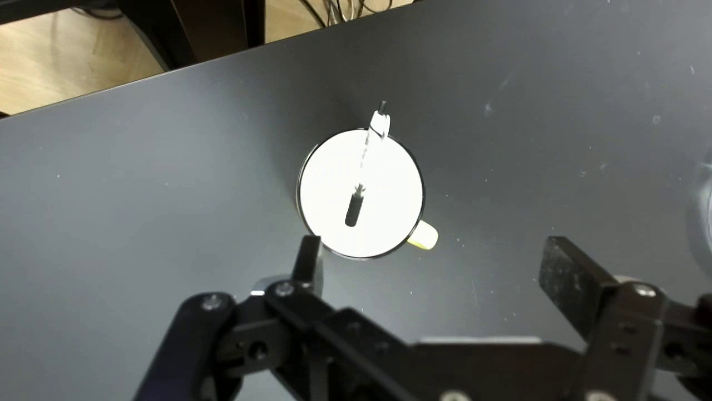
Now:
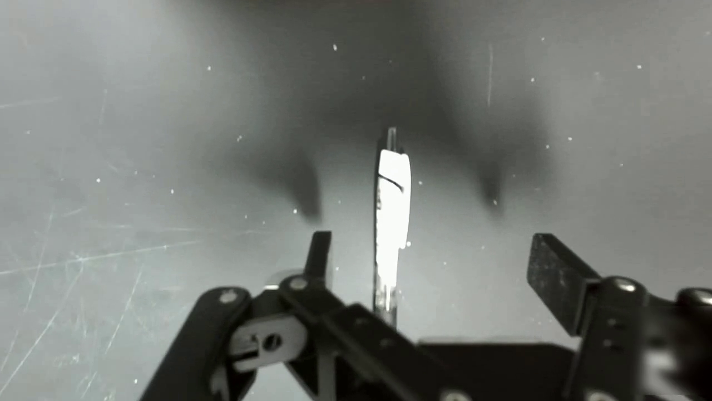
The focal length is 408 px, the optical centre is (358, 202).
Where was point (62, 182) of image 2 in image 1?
hidden
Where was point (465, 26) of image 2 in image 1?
[462, 272]
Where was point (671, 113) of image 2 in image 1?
hidden
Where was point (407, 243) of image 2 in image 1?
hidden
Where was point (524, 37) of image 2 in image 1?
[487, 272]
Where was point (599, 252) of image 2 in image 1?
hidden
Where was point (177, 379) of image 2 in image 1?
on the gripper
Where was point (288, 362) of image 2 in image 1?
on the gripper
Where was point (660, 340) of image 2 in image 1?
on the gripper
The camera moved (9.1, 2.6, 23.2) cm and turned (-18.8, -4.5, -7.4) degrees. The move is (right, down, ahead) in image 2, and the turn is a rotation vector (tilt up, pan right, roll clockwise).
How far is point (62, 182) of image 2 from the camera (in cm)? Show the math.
In image 1: hidden, so can't triangulate
Depth by eye ≈ 17.5 cm
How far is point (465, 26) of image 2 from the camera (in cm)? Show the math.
In image 1: (462, 272)
Lens distortion: small
Corrected for the turn = (462, 272) rotated by (18.8, 4.5, 7.4) degrees = (495, 153)
Parallax in y = 153 − 26 = 127 px
Pixels from centre = 153 − 202 = -49 px
Depth = (focal length × move down − pixels from centre × move ahead) / parallax = (408 × 2.6 − (-49) × 23.2) / 127 = (1060.8 − (-1136.8)) / 127 = 2197.6 / 127 = 17.3 cm
